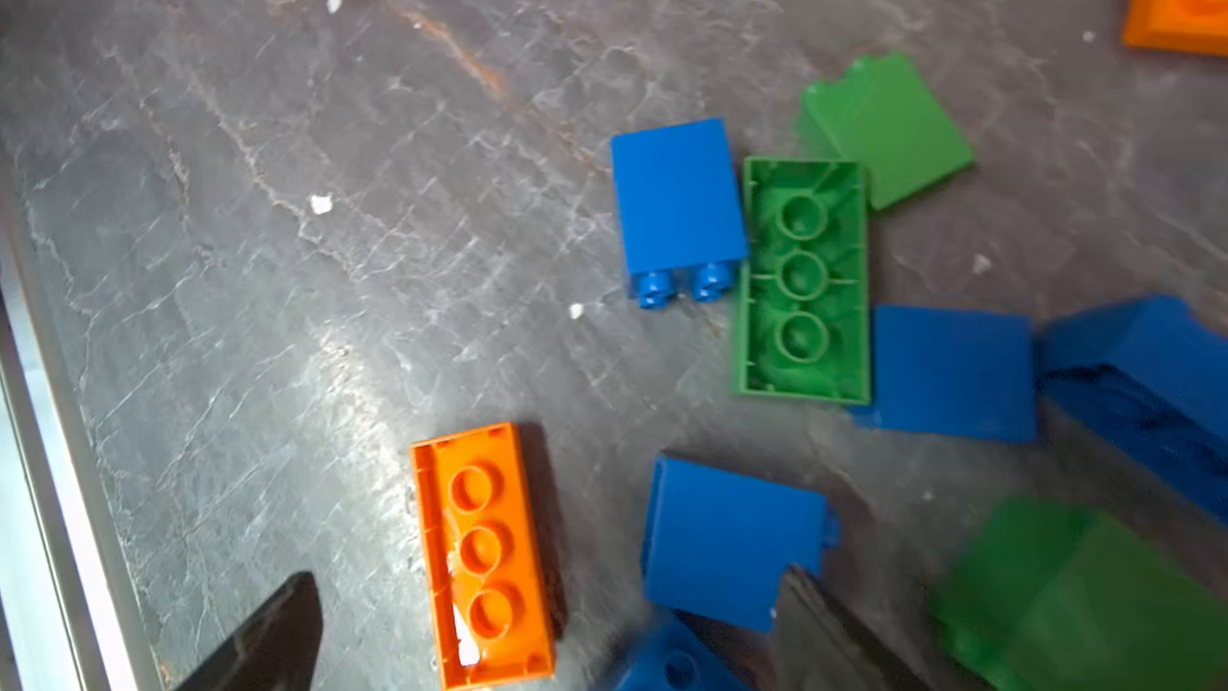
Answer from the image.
Input: A tray lid slides in from the camera's right side. Which is hidden last: the single orange brick located at (486,554) or the blue brick located at (731,538)?
Output: the single orange brick
Input: From the camera's viewpoint, would 'go right of the blue brick located at (731,538)' be a good hint for finding the single orange brick located at (486,554)?
Output: no
